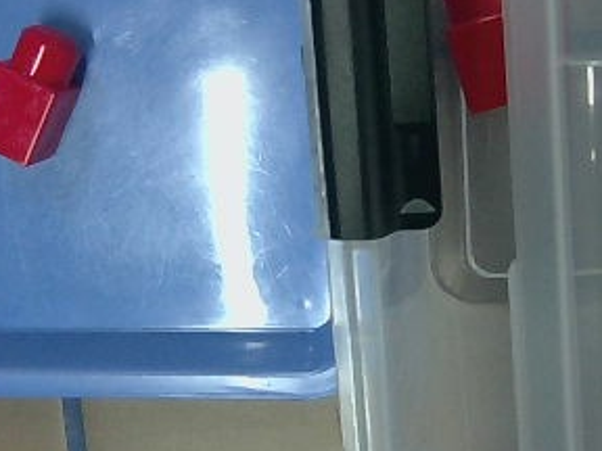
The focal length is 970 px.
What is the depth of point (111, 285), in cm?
46.8
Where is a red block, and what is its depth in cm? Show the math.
Location: (30, 95)
Opposite edges: (4, 155), (55, 29)
Size in the image = √((55 − 4)² + (155 − 29)²) = 136 px
Physical size ≈ 6.0 cm
Depth = focal length × physical size / size in the image = 970 × 6.0 / 136 = 42.8 cm
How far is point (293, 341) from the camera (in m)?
0.46
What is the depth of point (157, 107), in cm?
44.7
